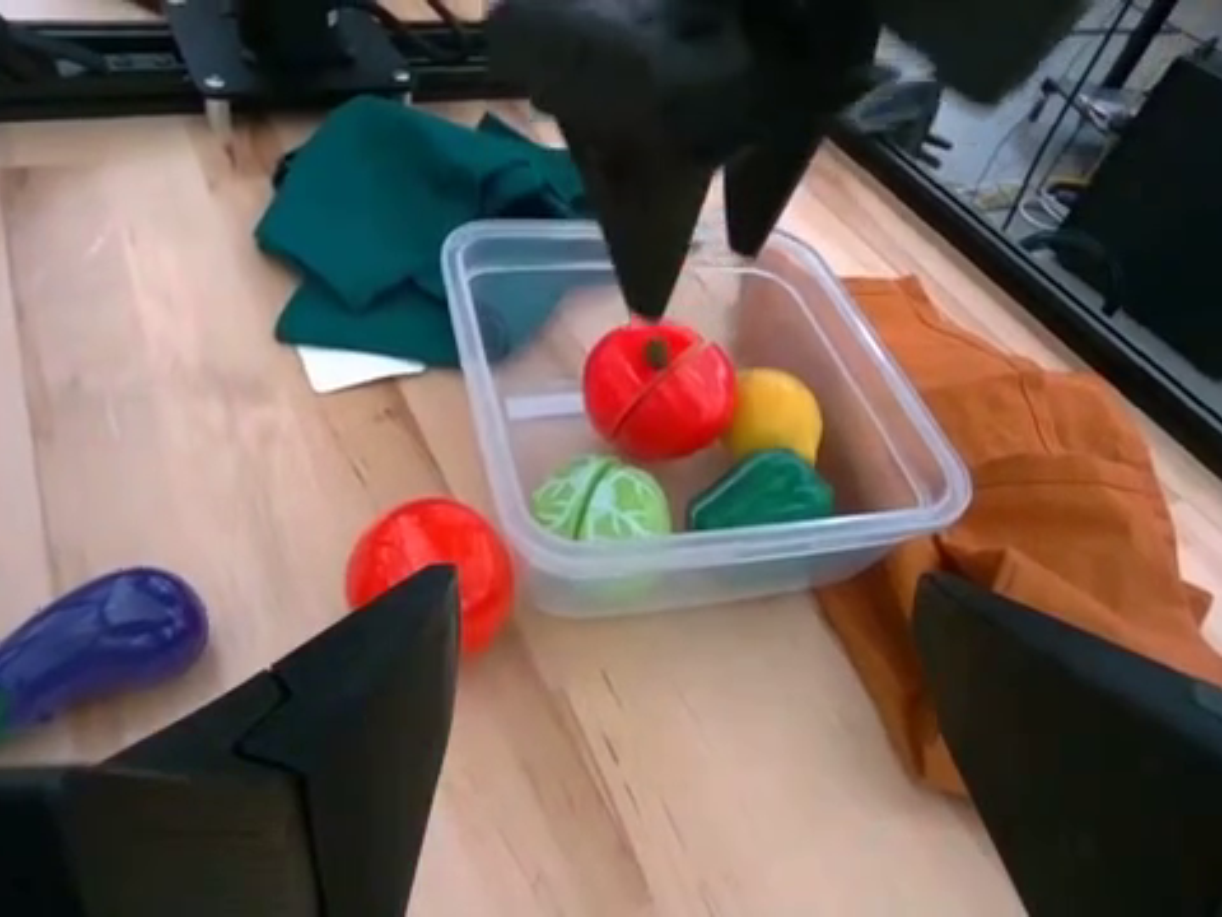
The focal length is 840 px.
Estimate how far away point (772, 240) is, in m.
0.376
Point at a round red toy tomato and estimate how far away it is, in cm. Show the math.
Location: (658, 373)
Opposite edges: (584, 392), (734, 392)
Size in the image = 734 − 584 = 150 px
True size ≈ 5.8 cm
Distance = focal length × true size ÷ size in the image = 840 × 5.8 ÷ 150 = 32.5 cm
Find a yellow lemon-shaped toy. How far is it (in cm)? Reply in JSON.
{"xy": [777, 408], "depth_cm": 33.9}
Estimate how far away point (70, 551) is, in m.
0.282
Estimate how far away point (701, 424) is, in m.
0.317
